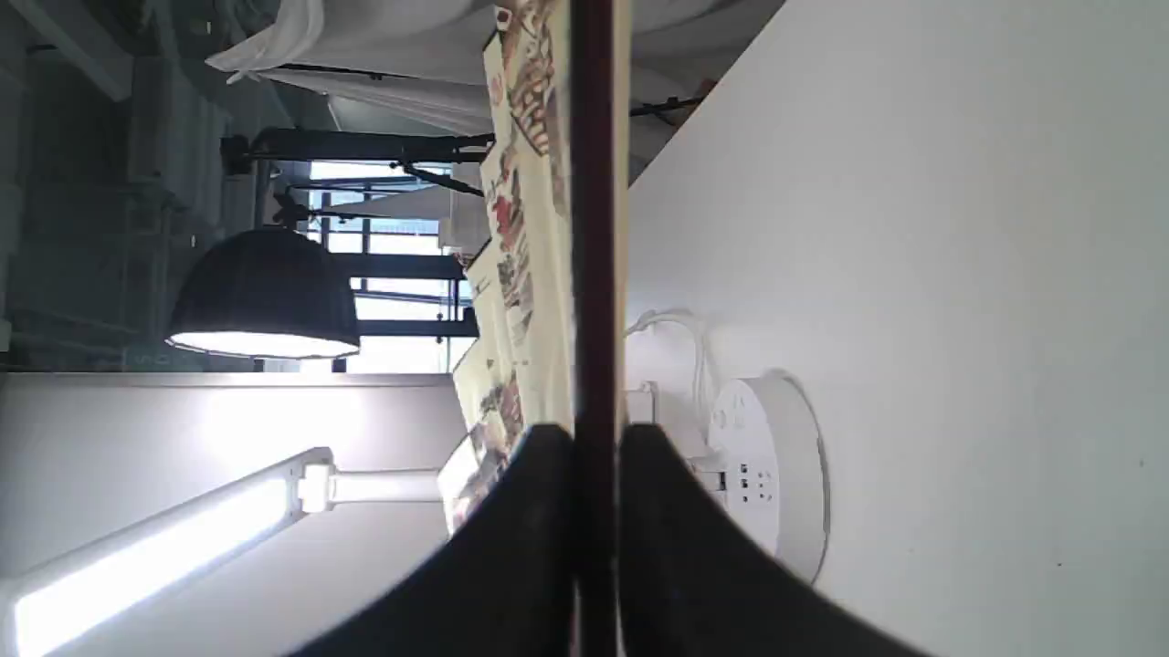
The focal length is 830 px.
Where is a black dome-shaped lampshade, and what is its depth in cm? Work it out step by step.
Location: (266, 307)
Edge pixels: (262, 356), (267, 227)
Apparent size = sqrt((267 - 262)**2 + (356 - 227)**2) = 129 px
Physical size ~ 54.0 cm
Distance from the camera = focal length * physical size / apparent size = 830 * 54.0 / 129 = 347.4 cm
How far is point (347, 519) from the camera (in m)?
3.49
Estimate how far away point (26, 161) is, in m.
3.96
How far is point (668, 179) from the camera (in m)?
0.91
